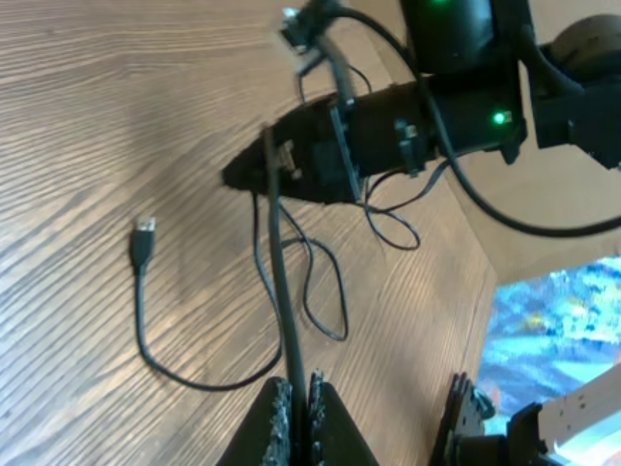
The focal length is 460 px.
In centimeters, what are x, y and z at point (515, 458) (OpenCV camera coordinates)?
(22.5, 24.7, 50.3)

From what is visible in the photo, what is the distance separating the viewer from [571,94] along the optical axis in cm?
25.6

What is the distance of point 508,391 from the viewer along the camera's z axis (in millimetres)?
1204

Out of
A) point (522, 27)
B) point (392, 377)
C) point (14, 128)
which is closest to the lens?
point (522, 27)

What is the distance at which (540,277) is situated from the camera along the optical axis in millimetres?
1031

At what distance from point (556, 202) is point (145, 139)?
836mm

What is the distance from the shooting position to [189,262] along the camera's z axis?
1.349ft

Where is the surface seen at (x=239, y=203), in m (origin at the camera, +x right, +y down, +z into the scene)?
(-0.075, -0.031, 0.488)

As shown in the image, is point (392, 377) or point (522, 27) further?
point (392, 377)

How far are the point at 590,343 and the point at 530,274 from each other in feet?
0.700

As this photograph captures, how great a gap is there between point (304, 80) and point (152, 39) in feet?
0.866

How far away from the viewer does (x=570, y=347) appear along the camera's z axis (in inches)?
42.25

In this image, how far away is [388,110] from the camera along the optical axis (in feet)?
1.000

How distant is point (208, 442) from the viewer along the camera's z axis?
0.364m

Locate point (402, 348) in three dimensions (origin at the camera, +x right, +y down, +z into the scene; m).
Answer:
(0.128, 0.160, 0.639)

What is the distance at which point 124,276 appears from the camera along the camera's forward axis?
1.175 ft

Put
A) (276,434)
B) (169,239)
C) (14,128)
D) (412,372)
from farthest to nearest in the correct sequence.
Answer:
(412,372) > (169,239) > (14,128) > (276,434)

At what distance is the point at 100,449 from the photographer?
302 mm

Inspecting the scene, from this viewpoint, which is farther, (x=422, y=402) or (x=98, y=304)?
(x=422, y=402)

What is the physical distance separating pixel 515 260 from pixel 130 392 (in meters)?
0.923

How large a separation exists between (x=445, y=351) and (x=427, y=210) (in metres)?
0.267

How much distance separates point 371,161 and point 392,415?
0.375m
